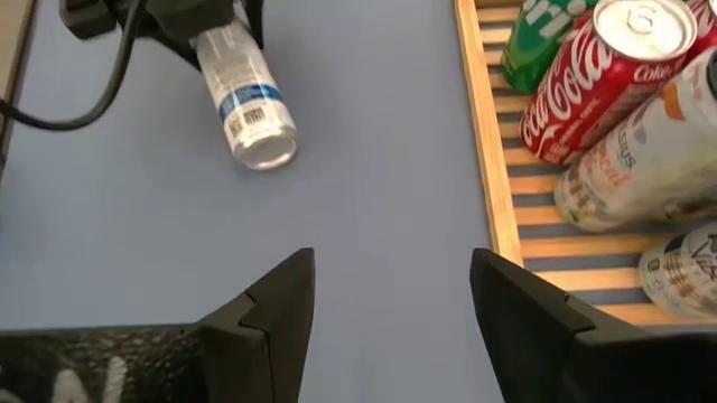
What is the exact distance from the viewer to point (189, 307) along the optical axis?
28.8cm

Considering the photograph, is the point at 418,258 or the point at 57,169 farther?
the point at 57,169

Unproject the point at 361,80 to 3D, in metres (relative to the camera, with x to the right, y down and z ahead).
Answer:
(-0.002, -0.122, 0.356)

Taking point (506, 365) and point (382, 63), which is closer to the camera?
point (506, 365)

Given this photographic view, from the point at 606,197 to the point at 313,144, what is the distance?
0.233 m

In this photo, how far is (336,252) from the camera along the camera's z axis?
297 mm

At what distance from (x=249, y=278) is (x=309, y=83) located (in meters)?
0.195

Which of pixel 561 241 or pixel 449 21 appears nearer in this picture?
pixel 561 241

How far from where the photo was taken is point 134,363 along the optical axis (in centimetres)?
3.7

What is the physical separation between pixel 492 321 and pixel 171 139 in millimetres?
346

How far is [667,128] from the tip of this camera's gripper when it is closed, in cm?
16.4

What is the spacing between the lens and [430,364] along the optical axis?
26.1 centimetres

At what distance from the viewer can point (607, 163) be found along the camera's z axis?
0.225m

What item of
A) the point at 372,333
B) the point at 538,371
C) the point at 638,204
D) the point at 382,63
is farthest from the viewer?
the point at 382,63

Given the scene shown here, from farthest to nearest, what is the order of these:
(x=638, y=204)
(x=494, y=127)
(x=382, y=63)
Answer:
(x=382, y=63), (x=494, y=127), (x=638, y=204)

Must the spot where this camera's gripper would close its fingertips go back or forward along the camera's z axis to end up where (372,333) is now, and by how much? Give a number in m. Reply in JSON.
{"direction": "forward", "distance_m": 0.163}

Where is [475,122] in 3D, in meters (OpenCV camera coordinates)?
(0.100, -0.073, 0.322)

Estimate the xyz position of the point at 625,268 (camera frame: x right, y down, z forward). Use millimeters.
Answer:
(200, 48, 274)

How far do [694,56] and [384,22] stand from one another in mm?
263

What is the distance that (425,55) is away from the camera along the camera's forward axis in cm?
36.2

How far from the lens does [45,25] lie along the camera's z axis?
41.2cm

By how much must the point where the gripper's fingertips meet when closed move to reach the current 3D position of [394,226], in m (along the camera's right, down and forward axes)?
(0.016, 0.000, 0.192)

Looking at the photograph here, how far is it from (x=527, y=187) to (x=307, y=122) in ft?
0.665

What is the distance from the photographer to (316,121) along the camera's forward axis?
34.3cm

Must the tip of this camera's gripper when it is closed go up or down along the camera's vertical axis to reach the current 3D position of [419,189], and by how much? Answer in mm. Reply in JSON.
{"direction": "up", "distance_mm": 31}

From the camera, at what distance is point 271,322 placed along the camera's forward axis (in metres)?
0.066

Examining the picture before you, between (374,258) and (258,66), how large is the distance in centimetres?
18.7
